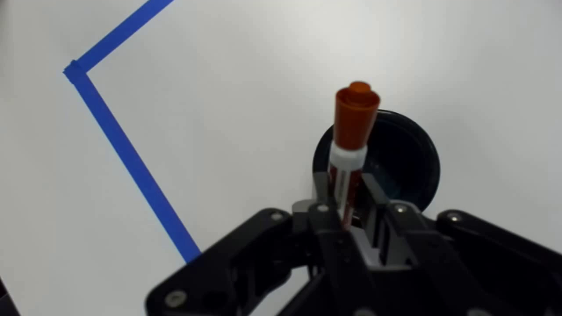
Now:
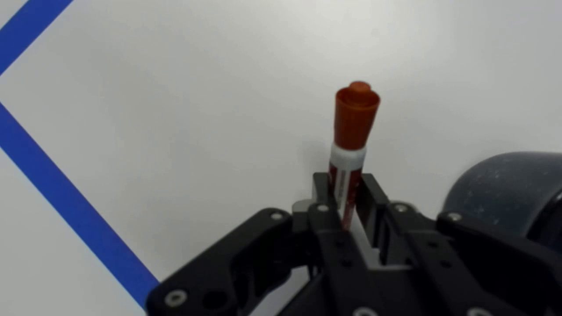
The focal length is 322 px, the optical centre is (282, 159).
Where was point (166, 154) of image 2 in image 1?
[175, 117]
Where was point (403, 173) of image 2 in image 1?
[305, 137]
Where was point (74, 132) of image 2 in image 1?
[128, 101]
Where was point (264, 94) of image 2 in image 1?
[232, 87]
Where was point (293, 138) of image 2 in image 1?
[245, 112]
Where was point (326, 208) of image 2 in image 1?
on the gripper
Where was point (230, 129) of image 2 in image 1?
[212, 105]
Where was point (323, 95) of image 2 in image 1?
[264, 90]
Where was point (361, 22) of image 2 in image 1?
[289, 51]
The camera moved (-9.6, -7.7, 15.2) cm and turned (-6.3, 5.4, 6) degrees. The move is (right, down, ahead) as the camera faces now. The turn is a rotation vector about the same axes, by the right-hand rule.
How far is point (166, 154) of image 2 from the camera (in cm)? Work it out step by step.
In image 1: (175, 117)
Lens distortion: small
With the camera's turn undone = (175, 117) rotated by (6.3, -5.4, -6) degrees = (132, 92)
Parallax in y = 92 - 154 = -62 px
Pixels from centre = 92 - 159 = -67 px
Depth = (focal length · move down - pixels from centre · move ahead) / parallax = (322 · (-7.7) - (-67) · 15.2) / (-62) = (-2479.4 - (-1018.4)) / (-62) = -1461 / (-62) = 23.6 cm
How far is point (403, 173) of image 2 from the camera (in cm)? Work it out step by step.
In image 1: (305, 137)
Lens distortion: small
With the camera's turn undone = (305, 137) rotated by (6.3, -5.4, -6) degrees = (270, 100)
Parallax in x = 270 - 403 = -133 px
Pixels from centre = 270 - 282 = -12 px
Depth = (focal length · move right - pixels from centre · move ahead) / parallax = (322 · (-9.6) - (-12) · 15.2) / (-133) = (-3091.2 - (-182.4)) / (-133) = -2908.8 / (-133) = 21.9 cm
